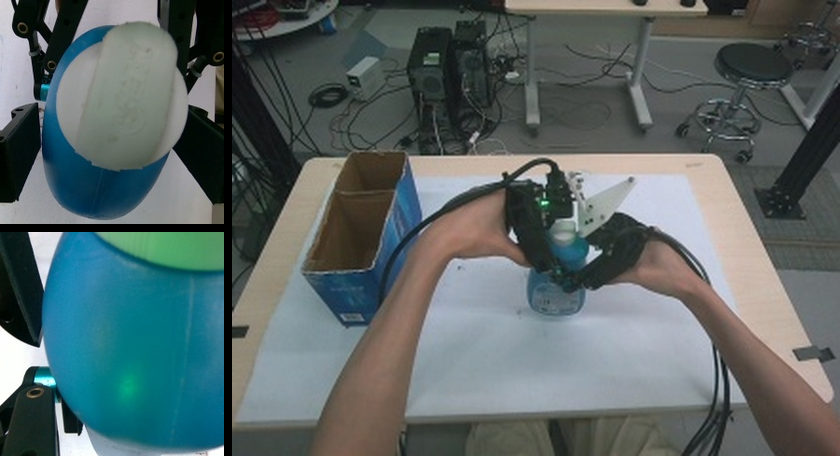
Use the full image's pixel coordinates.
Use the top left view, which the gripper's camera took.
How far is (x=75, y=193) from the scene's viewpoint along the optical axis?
8.8 cm

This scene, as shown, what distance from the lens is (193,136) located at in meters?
0.091

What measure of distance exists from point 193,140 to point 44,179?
228 mm

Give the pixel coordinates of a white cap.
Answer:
(124,93)

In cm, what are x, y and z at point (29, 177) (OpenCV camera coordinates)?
(-11.2, 8.9, 26.3)

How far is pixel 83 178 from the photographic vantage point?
8.4 cm

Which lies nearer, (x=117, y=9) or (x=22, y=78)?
(x=22, y=78)

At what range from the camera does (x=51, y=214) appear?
26.2 centimetres

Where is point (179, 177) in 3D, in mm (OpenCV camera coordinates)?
(89, 88, 282)

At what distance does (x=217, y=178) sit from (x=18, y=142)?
0.076 metres

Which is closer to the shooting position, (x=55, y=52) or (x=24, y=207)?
(x=55, y=52)

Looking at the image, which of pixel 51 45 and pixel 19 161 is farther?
pixel 51 45

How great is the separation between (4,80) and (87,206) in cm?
24.6

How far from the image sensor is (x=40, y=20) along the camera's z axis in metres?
0.106

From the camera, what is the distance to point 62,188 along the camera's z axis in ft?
0.292

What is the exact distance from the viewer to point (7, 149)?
6.7 cm

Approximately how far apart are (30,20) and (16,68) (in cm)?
19.7

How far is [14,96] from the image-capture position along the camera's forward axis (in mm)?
270
